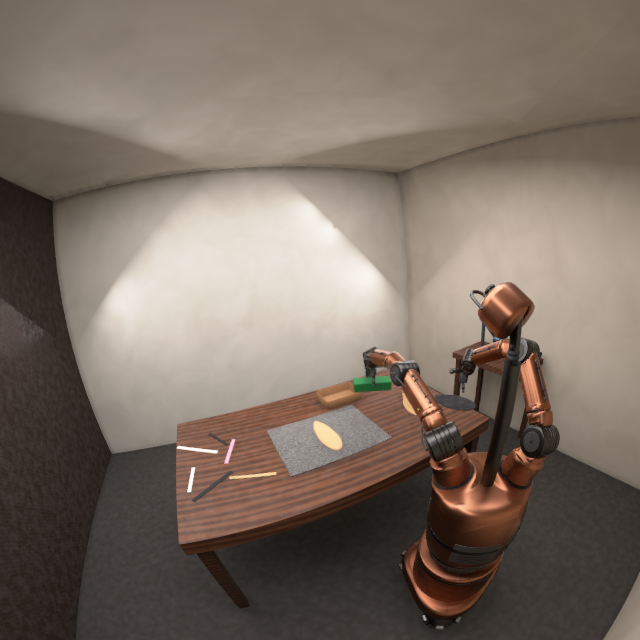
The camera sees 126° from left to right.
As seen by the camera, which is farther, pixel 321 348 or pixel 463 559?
pixel 321 348

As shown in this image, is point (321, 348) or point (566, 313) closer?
point (566, 313)

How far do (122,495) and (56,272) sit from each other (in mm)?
2038

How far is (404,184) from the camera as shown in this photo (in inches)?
119.87

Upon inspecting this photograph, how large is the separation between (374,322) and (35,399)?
3.31 m

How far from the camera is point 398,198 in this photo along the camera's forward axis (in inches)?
124.23

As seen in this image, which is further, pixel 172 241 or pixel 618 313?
pixel 172 241

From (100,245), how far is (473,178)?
3.40 meters

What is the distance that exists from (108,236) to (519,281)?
354.4 centimetres

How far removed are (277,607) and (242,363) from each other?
2142 mm

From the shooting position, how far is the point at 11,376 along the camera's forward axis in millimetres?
1038

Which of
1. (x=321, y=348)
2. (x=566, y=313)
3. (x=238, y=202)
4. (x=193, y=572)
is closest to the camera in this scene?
(x=193, y=572)

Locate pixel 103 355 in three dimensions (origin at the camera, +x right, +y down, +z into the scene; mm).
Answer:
(-2008, 329, 2179)

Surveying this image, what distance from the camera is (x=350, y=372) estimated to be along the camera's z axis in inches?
129.52

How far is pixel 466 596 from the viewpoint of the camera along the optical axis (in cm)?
73.7

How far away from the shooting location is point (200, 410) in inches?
104.56

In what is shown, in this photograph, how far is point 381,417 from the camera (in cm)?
156.3

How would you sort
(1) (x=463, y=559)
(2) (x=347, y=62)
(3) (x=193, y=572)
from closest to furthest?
(1) (x=463, y=559), (2) (x=347, y=62), (3) (x=193, y=572)

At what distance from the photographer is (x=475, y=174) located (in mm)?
2148

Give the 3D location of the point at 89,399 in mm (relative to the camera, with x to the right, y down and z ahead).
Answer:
(-2250, 776, 2156)

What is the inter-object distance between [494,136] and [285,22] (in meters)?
1.91

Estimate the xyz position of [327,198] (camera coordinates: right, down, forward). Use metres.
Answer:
(0.077, -1.242, 2.811)

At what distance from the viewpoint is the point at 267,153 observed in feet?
7.01
